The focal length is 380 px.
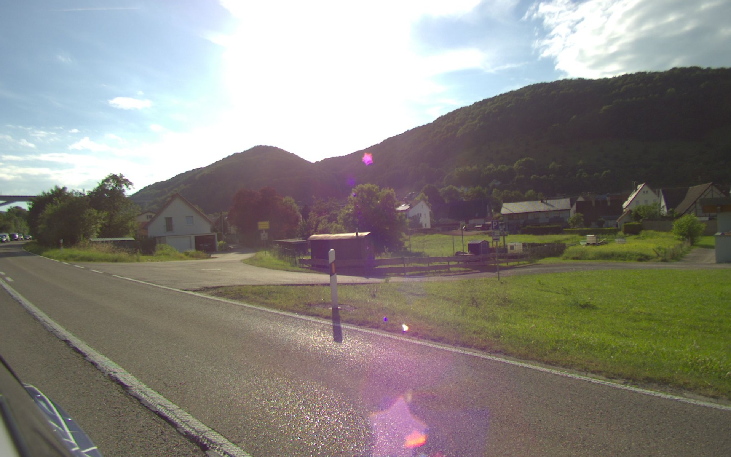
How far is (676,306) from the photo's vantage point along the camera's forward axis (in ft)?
30.5

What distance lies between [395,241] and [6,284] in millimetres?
38712

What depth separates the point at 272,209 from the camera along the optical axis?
197ft

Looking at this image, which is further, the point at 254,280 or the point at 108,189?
the point at 108,189

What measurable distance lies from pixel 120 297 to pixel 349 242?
12.9m

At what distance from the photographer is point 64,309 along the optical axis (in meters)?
7.46

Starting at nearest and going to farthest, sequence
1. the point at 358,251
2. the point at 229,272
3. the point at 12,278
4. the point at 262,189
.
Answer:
1. the point at 12,278
2. the point at 229,272
3. the point at 358,251
4. the point at 262,189

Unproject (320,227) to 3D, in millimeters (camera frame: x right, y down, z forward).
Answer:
(-7207, 31, 70265)

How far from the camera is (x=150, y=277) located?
13131 millimetres

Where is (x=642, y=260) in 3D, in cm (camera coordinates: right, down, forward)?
(2267, 259, 3046)

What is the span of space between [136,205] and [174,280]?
34.3 meters

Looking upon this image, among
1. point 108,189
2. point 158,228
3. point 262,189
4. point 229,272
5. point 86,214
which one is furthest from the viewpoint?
point 262,189

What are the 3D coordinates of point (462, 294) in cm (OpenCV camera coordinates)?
(303, 193, 1117)

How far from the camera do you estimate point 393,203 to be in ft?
163

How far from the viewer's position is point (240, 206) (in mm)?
60999

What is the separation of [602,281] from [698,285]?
3.16 meters

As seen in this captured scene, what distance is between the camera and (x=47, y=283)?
11.4 metres

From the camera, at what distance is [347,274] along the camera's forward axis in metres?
18.5

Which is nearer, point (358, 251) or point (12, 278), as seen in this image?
point (12, 278)

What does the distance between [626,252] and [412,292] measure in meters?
30.1

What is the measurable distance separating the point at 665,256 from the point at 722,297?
23.0m

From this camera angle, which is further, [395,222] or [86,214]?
[395,222]

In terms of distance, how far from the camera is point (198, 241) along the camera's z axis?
5299 centimetres
